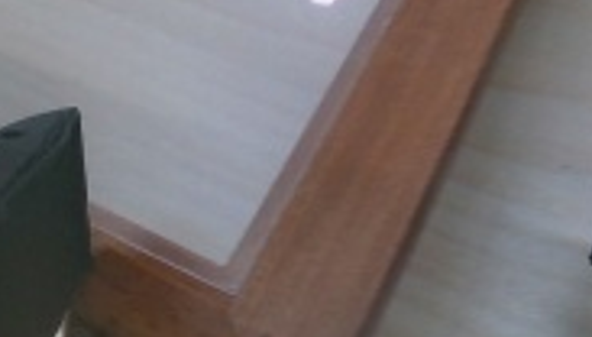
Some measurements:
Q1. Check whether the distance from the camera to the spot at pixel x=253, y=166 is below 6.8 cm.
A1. no

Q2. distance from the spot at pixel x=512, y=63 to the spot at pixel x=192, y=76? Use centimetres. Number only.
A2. 7.5

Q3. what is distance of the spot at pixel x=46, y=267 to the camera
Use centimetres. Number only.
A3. 8.4

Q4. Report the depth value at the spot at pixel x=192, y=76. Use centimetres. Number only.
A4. 17.1

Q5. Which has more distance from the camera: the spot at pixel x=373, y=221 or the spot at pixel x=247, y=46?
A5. spot at pixel x=247, y=46

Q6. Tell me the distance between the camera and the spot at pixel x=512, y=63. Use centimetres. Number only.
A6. 14.8

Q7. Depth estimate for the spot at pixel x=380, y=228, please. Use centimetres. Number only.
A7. 9.0

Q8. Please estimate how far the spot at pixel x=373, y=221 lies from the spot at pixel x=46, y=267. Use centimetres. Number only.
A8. 4.0

